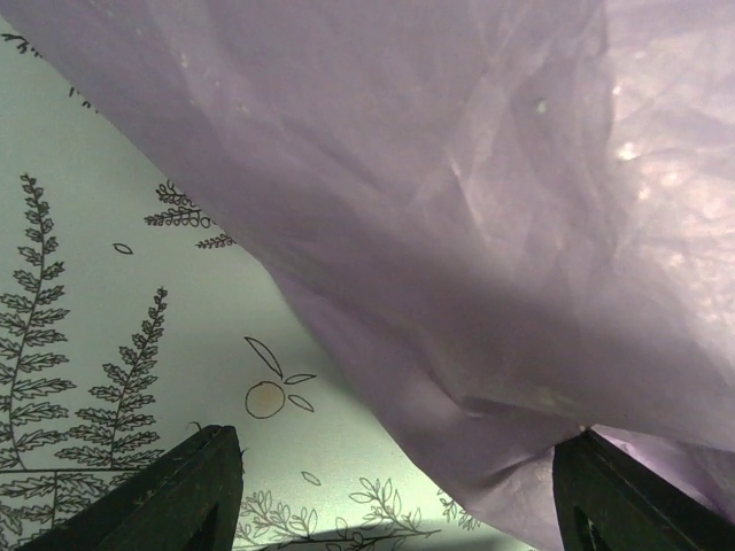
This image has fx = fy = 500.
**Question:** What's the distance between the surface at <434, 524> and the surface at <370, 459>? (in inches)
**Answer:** about 1.1 in

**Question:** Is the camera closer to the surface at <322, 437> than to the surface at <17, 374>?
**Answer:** no

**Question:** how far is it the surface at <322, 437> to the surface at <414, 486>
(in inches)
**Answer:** about 1.2 in

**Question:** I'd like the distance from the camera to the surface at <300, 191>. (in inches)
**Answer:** about 3.8 in

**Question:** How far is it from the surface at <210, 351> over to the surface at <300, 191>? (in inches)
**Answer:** about 1.4 in

